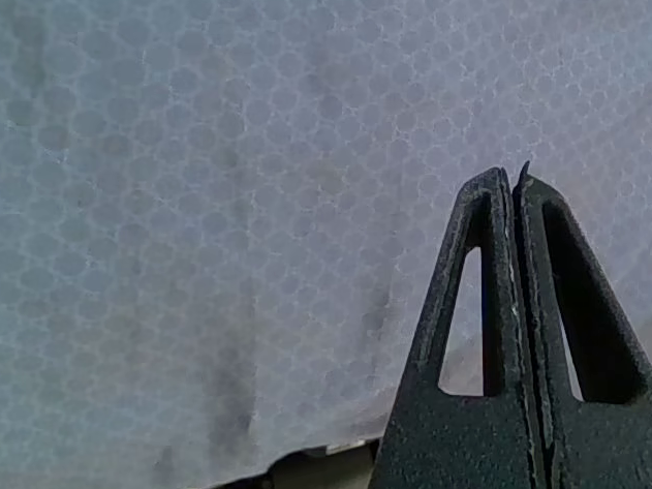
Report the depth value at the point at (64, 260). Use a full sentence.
The point at (64, 260) sits 17.1 cm from the camera.
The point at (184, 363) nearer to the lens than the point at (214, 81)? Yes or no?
No
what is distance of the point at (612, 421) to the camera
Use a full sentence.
From the viewpoint of this photo, the point at (612, 421) is 7.6 cm away.
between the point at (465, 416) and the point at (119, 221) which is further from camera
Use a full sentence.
Between the point at (465, 416) and the point at (119, 221), the object deeper in the scene is the point at (119, 221).
